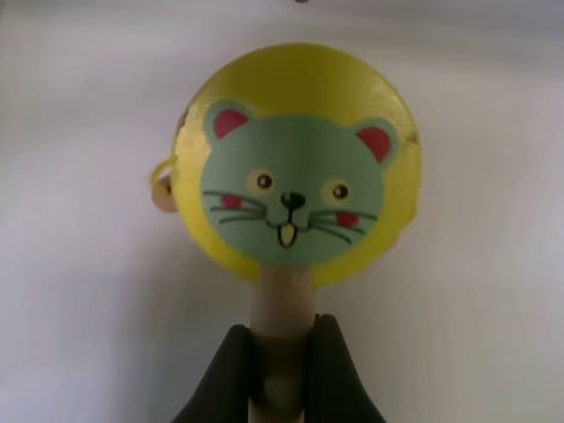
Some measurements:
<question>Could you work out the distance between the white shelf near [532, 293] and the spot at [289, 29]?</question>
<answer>0.133 meters.</answer>
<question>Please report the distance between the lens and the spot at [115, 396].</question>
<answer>0.113 meters.</answer>
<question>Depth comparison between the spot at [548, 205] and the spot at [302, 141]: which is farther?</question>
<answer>The spot at [548, 205].</answer>
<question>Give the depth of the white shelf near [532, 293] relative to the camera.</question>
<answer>0.143 meters.</answer>
